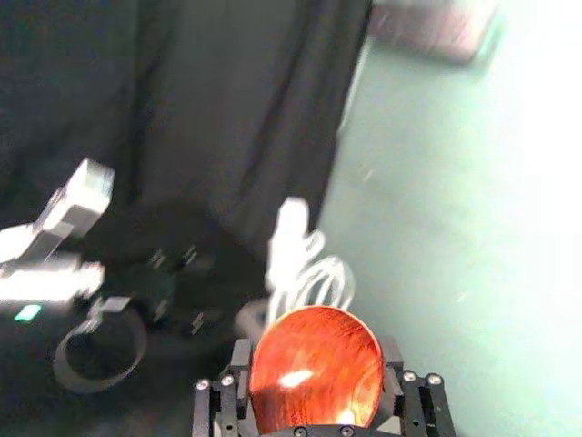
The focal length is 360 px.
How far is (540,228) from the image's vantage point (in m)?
0.64

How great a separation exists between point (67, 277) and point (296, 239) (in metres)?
0.23

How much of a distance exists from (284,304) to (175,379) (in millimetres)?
210

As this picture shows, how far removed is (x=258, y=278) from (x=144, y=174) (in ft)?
1.11

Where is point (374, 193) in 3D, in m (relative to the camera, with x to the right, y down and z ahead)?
(0.207, -0.064, 0.885)

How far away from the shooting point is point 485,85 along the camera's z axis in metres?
0.68

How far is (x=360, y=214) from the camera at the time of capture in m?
0.92

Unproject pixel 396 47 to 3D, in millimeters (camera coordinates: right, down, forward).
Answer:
(240, -387, 803)

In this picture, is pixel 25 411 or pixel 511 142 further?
pixel 511 142

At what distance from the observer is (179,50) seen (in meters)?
0.70

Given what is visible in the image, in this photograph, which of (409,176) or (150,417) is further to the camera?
(409,176)

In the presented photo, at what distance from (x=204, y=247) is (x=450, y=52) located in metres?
0.62

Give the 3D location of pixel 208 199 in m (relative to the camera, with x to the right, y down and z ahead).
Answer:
(-0.206, -0.049, 0.903)

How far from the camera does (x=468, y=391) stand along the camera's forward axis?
0.75 metres

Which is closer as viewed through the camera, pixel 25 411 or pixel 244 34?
pixel 25 411

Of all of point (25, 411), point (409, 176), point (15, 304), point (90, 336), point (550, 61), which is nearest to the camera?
point (15, 304)

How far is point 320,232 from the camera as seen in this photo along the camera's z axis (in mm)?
1027

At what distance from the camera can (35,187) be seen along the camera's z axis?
26.28 inches

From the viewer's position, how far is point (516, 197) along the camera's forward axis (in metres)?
0.66

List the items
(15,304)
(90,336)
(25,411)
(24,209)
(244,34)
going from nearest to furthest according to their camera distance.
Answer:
1. (15,304)
2. (25,411)
3. (90,336)
4. (24,209)
5. (244,34)

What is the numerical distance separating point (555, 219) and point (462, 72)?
0.33 m

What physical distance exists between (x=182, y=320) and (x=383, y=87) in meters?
0.70

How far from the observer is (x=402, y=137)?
81.7cm
